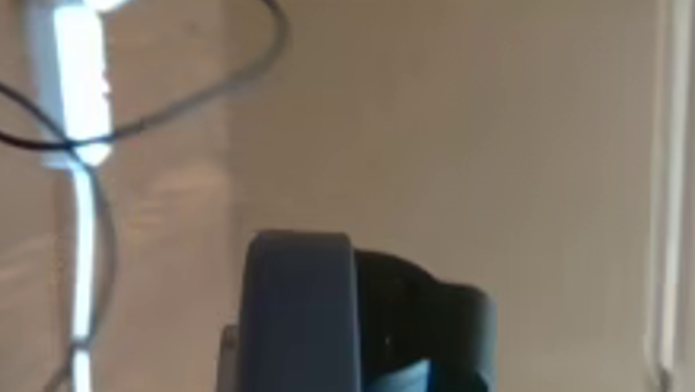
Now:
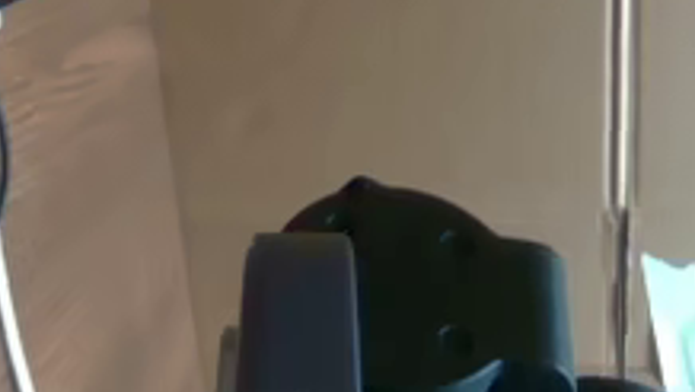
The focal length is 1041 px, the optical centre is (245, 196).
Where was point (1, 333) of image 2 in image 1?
out of view
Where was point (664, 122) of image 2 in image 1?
out of view
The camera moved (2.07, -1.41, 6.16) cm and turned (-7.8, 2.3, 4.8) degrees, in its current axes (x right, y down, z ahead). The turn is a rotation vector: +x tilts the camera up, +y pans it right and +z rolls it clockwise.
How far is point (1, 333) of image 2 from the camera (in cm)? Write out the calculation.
In image 1: out of view, so can't triangulate
Depth by eye ≈ 66.8 cm
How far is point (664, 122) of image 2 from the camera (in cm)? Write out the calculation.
In image 1: out of view, so can't triangulate
Depth by eye ≈ 95.0 cm
